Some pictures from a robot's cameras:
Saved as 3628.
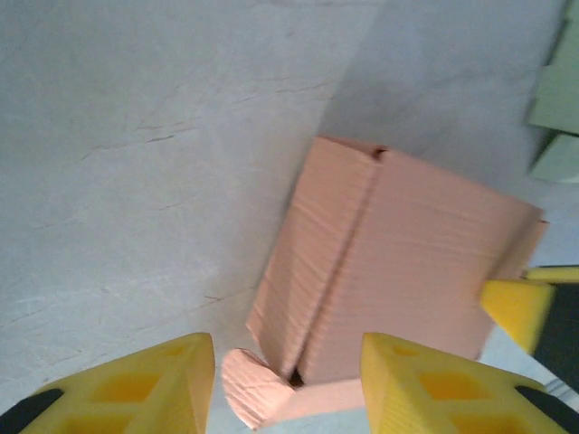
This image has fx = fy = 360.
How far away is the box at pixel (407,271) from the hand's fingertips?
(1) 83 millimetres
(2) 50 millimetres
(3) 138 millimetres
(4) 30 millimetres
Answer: 1
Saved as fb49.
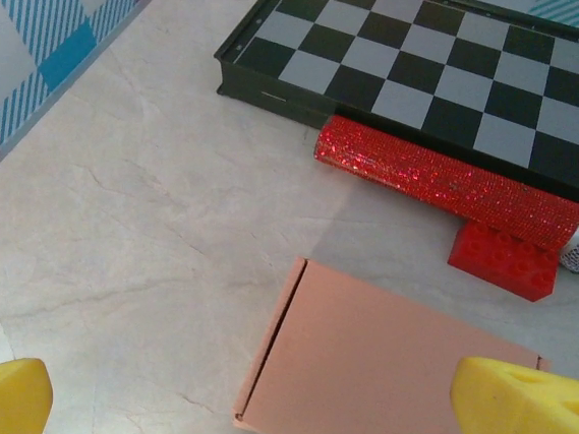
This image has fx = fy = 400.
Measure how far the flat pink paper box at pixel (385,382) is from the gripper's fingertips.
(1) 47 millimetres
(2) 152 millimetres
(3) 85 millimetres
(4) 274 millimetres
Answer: 2
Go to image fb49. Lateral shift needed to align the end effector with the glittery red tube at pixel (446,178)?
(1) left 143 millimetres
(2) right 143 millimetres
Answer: 2
